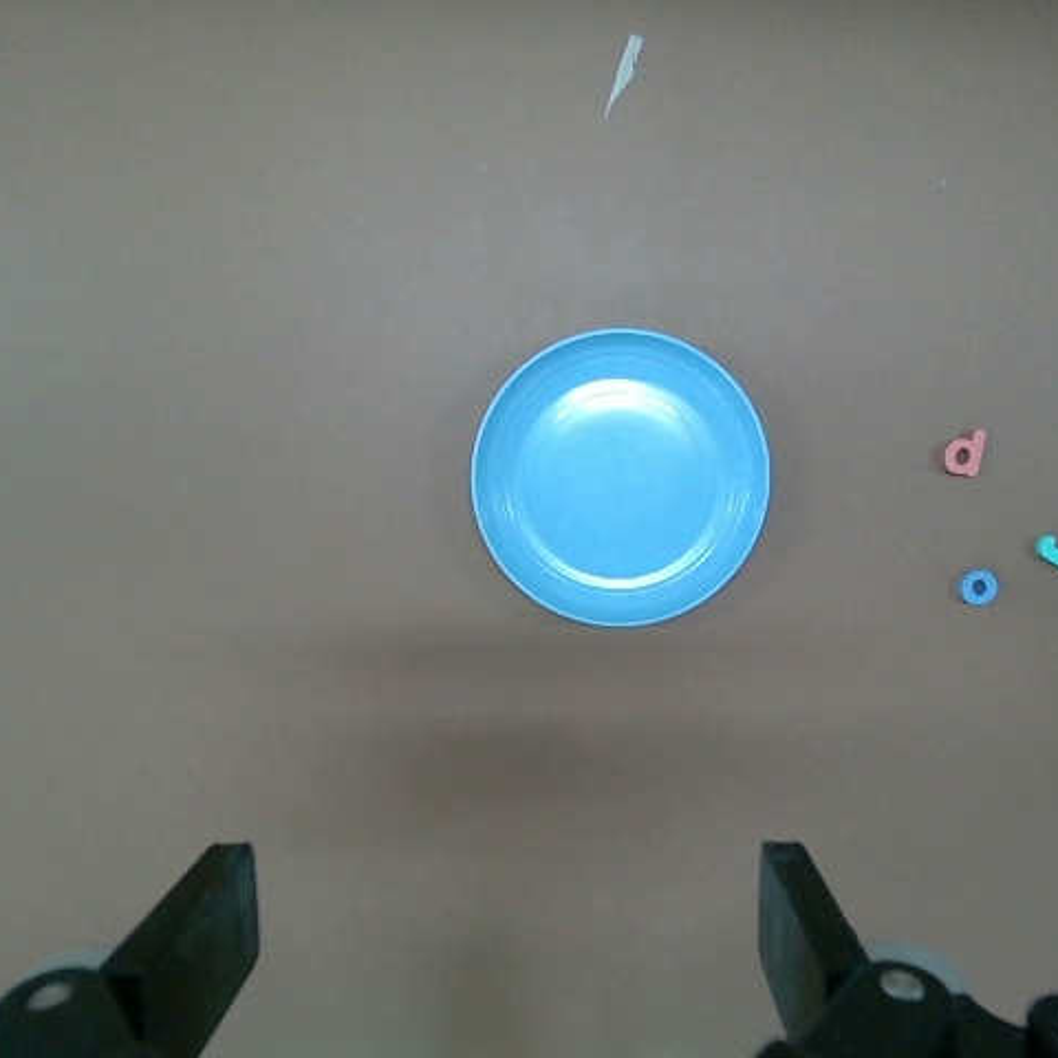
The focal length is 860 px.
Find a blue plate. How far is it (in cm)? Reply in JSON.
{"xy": [622, 479], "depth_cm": 58.3}
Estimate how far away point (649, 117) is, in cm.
56.2
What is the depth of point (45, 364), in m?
0.581
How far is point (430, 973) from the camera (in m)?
0.633
